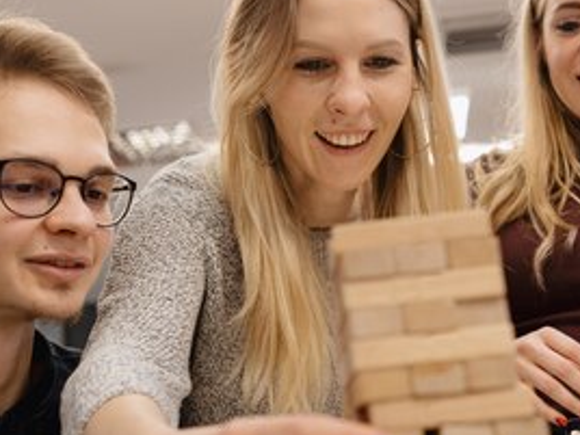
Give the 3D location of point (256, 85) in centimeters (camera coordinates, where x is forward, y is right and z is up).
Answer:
(126, -4, 15)

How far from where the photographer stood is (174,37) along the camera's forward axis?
18.1 feet

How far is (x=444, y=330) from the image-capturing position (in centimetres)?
59

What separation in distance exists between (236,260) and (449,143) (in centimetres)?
32

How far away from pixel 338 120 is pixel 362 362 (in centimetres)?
68

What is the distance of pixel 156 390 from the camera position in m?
0.90

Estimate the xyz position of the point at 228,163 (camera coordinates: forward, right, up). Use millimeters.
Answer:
(1280, -73, 64)

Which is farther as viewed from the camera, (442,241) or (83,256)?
(83,256)

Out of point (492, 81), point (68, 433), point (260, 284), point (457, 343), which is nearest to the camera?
point (457, 343)

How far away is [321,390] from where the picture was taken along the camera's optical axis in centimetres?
120

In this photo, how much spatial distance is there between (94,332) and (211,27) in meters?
4.57

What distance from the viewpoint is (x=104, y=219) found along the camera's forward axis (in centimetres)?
124

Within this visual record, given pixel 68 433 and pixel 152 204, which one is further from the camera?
pixel 152 204

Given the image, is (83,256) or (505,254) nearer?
(83,256)

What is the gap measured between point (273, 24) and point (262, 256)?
280 mm

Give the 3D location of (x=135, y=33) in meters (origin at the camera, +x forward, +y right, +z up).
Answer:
(5.43, -0.77, 0.91)

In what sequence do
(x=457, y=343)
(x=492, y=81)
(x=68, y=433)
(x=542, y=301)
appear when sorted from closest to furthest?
(x=457, y=343), (x=68, y=433), (x=542, y=301), (x=492, y=81)

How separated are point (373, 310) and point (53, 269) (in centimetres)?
68

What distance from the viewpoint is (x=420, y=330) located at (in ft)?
1.92

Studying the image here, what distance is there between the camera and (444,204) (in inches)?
52.2

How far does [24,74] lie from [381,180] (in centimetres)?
46

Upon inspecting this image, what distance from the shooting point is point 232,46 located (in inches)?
52.2

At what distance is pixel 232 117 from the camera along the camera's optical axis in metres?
1.28
